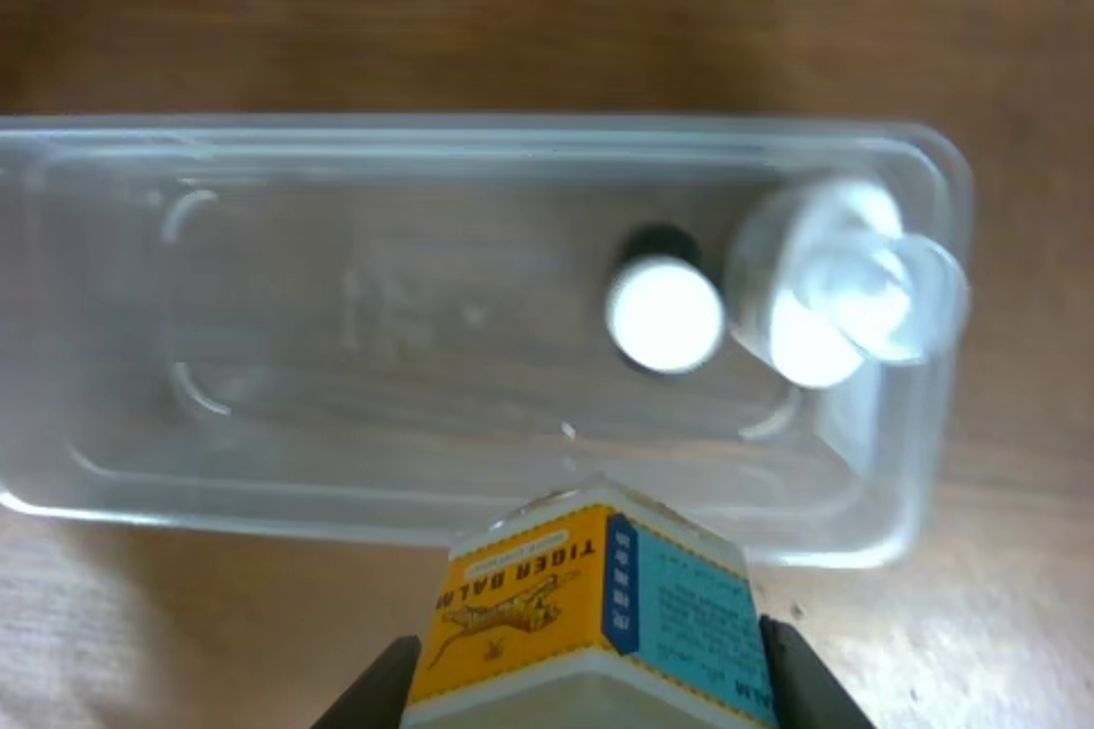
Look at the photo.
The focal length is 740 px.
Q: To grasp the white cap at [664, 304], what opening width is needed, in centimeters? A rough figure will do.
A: roughly 3 centimetres
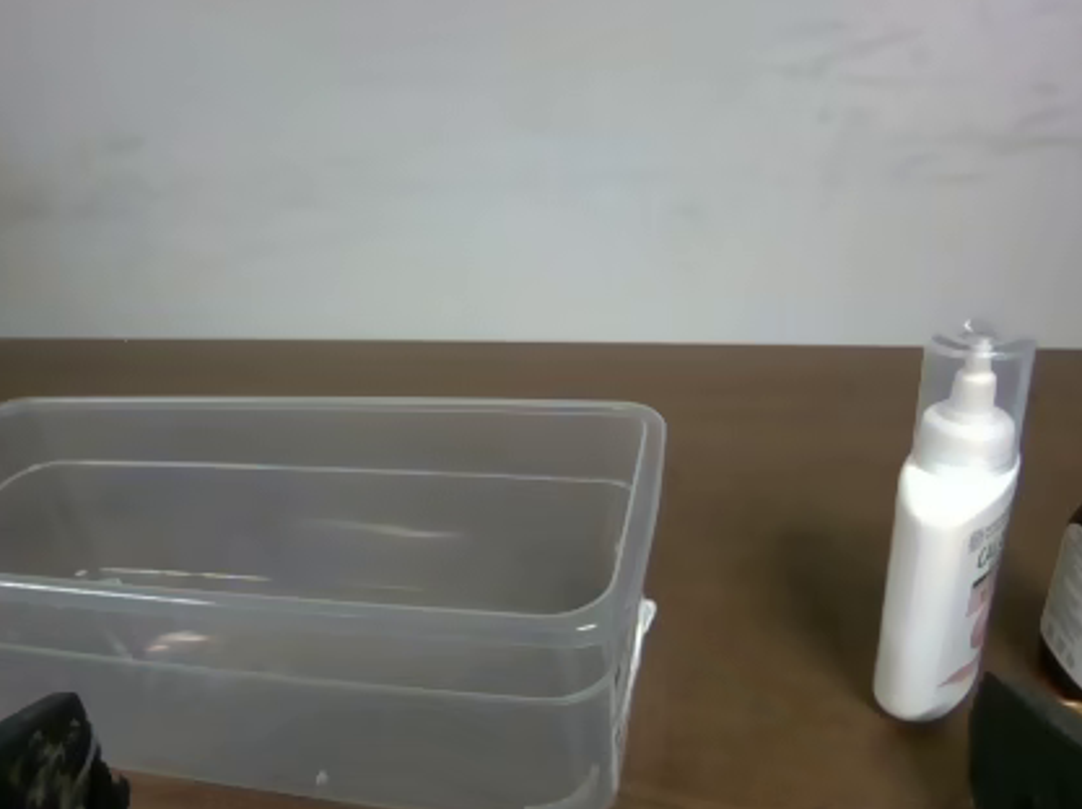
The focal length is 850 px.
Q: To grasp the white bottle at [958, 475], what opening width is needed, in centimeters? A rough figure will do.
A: roughly 3 centimetres
